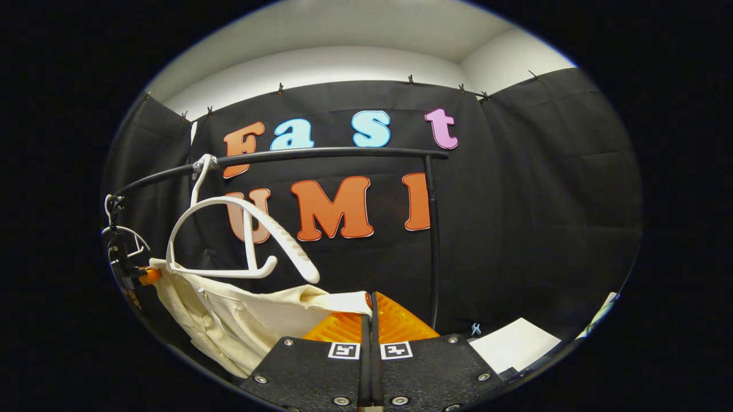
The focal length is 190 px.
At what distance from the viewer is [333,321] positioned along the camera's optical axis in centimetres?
9.5

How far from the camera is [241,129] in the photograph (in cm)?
81.4

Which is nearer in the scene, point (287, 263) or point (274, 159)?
point (274, 159)

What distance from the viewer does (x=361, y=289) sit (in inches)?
37.40

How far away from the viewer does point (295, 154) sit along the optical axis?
10.81 inches

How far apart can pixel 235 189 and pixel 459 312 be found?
1750mm

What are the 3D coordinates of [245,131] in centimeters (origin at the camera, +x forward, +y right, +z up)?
(81.9, -74.1, 53.9)

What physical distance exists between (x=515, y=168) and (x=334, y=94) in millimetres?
1226

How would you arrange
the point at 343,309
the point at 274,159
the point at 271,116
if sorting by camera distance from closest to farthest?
the point at 343,309 < the point at 274,159 < the point at 271,116

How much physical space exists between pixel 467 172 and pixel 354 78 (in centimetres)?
100.3

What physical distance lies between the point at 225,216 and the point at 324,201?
2.162ft

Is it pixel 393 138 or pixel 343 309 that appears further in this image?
pixel 393 138

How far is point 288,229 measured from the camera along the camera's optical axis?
2.902 feet

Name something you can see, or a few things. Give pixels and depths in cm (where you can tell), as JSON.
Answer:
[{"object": "upright post", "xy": [433, 240], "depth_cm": 38.8}, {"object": "black rail", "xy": [320, 153], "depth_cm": 29.1}, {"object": "white hanger", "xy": [246, 240]}, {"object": "cream shirt", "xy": [229, 320]}]

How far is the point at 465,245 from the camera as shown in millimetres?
977

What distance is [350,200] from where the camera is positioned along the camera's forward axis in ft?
2.95

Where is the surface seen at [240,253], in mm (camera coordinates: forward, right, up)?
(894, -787, -307)

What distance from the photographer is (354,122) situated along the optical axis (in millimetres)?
878
